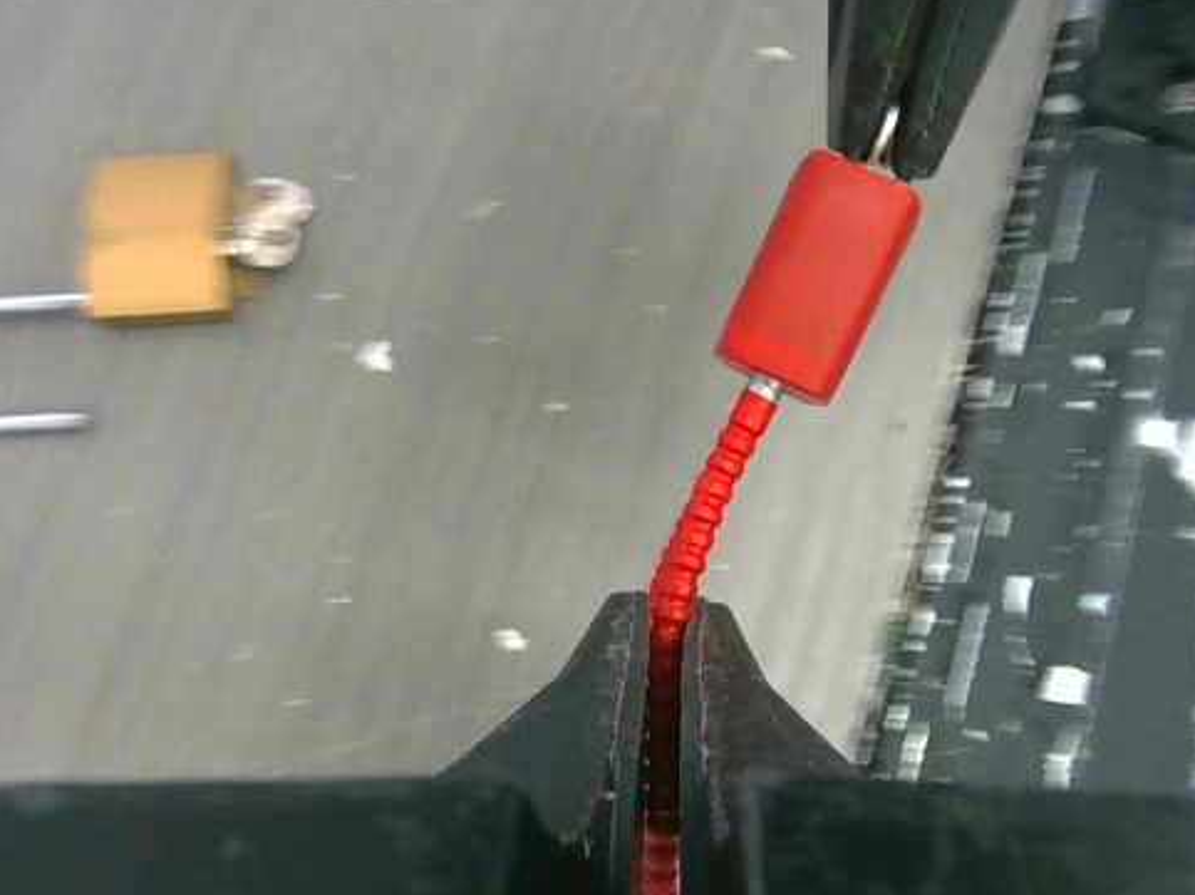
Set the gripper width for the small red plastic cap at (844,229): how wide is it?
1.7 centimeters
What depth would a depth sensor at the camera report for the small red plastic cap at (844,229)?
Options: 7.3 centimeters | 20.6 centimeters | 12.3 centimeters
12.3 centimeters
Report the longest visible dimension of the small red plastic cap at (844,229).
Options: 2.9 centimeters | 4.4 centimeters
2.9 centimeters
